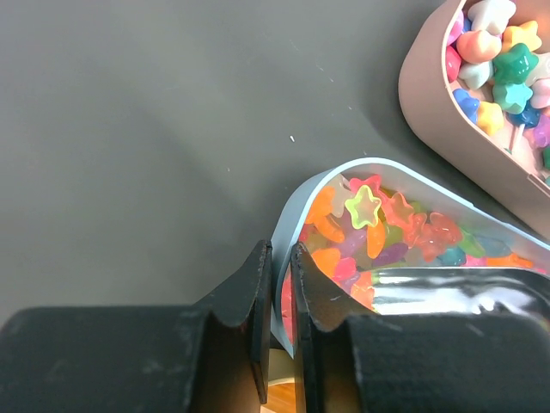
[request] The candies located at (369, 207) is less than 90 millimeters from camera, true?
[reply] no
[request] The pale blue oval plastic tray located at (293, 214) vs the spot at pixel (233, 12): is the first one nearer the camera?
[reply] yes
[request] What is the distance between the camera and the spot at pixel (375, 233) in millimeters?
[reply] roughly 174 millimeters
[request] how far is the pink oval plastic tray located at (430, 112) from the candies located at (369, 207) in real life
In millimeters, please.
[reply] roughly 60 millimeters
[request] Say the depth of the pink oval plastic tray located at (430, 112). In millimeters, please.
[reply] roughly 174 millimeters
